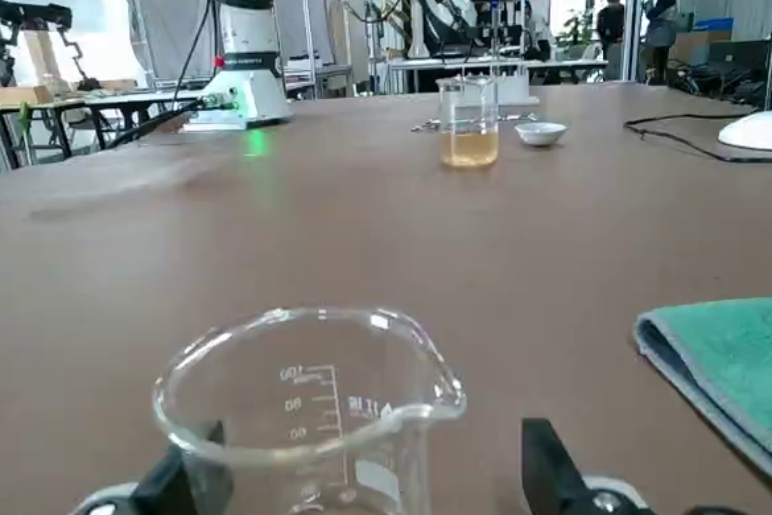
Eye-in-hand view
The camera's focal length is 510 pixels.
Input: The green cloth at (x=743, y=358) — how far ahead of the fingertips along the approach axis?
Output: approx. 4.9 cm
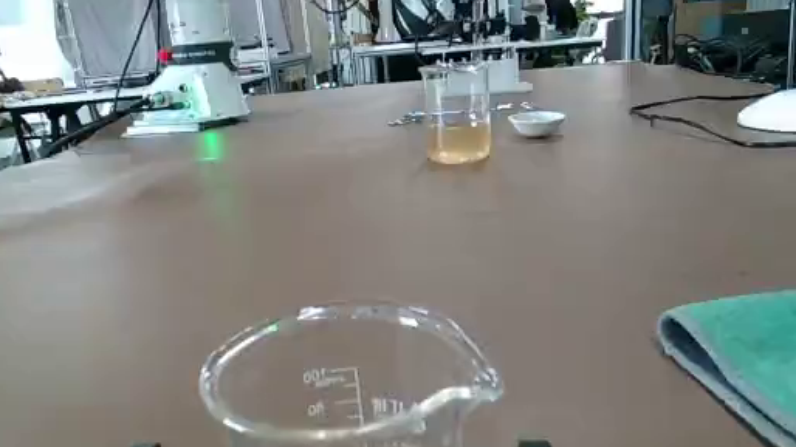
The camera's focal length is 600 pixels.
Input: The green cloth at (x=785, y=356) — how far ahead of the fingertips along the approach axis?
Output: approx. 6.8 cm
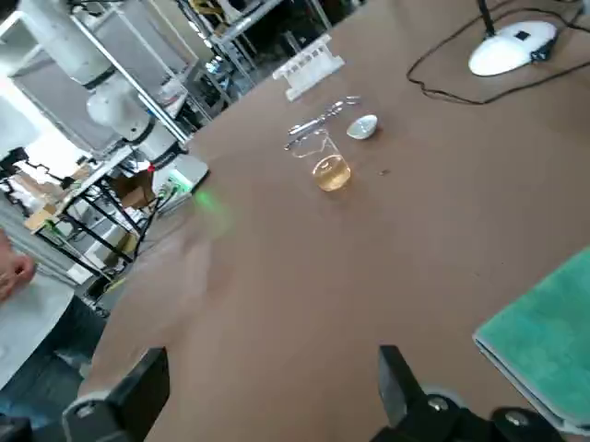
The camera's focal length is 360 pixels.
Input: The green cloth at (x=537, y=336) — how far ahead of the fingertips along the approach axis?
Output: approx. 15.6 cm
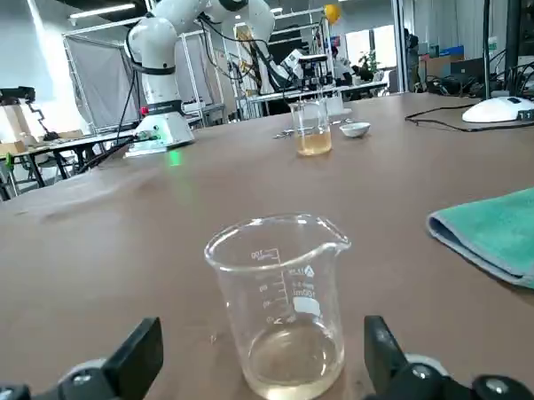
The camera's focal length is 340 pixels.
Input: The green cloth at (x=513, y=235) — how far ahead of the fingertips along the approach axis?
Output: approx. 8.4 cm
